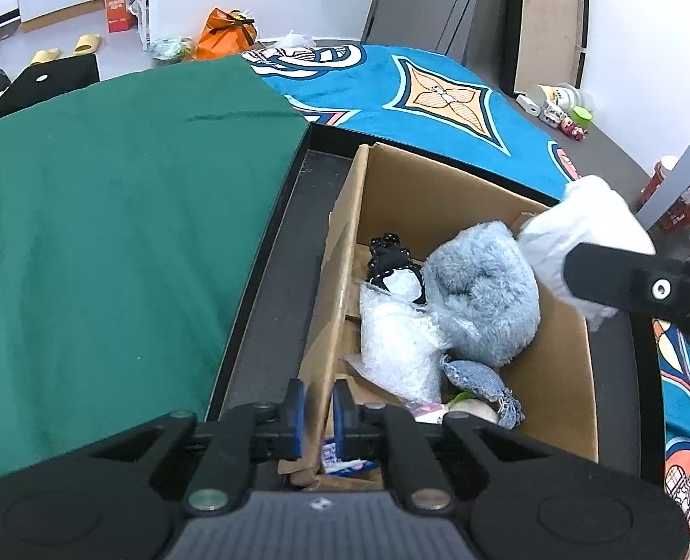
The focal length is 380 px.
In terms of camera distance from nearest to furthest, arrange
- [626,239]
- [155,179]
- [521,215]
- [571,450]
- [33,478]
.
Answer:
1. [33,478]
2. [626,239]
3. [571,450]
4. [521,215]
5. [155,179]

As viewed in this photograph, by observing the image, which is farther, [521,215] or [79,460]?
[521,215]

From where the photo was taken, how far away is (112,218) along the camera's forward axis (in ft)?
0.930

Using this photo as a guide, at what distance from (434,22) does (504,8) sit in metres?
0.682

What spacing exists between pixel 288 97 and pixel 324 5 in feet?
4.152

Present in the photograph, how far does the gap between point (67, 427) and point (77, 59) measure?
1.169 m

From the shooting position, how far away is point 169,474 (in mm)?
66

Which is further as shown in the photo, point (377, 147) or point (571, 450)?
point (377, 147)

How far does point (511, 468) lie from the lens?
64 mm

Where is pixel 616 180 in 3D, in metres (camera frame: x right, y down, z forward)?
(0.565, -0.211, 0.618)

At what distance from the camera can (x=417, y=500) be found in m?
0.057

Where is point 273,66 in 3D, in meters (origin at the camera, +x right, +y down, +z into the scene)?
(-0.097, -0.307, 0.473)

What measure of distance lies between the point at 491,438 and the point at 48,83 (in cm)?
121.1

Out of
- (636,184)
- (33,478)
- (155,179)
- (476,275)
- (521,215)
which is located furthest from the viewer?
(636,184)

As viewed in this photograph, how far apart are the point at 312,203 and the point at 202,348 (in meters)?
0.159

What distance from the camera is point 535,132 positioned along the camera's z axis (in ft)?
1.723

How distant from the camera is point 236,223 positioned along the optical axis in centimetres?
30.8

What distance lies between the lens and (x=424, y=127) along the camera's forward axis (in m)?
0.455

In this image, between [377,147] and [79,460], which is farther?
[377,147]

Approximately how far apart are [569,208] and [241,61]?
50.7 centimetres

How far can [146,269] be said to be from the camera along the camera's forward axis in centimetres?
26.4

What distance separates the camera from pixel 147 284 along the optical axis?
0.258m

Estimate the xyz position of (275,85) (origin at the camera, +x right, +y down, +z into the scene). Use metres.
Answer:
(-0.086, -0.253, 0.441)
